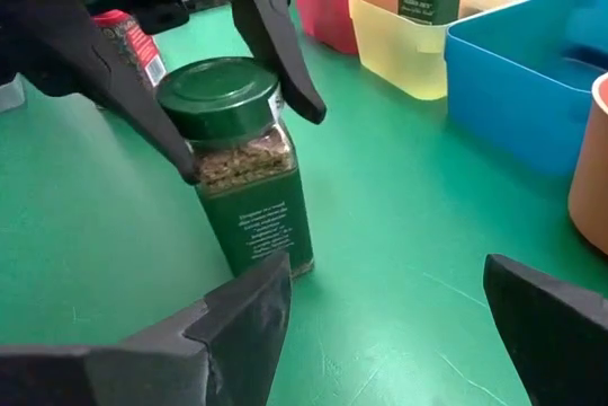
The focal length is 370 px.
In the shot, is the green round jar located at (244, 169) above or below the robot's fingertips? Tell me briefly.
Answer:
In the shot, the green round jar located at (244, 169) is above the robot's fingertips.
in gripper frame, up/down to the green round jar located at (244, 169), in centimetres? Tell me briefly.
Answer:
Go 2.0 cm up.
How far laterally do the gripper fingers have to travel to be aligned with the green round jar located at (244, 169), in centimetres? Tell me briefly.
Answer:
For the green round jar located at (244, 169): 5.3 cm left.
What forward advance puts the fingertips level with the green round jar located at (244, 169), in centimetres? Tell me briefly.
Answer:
It's 3.7 cm.
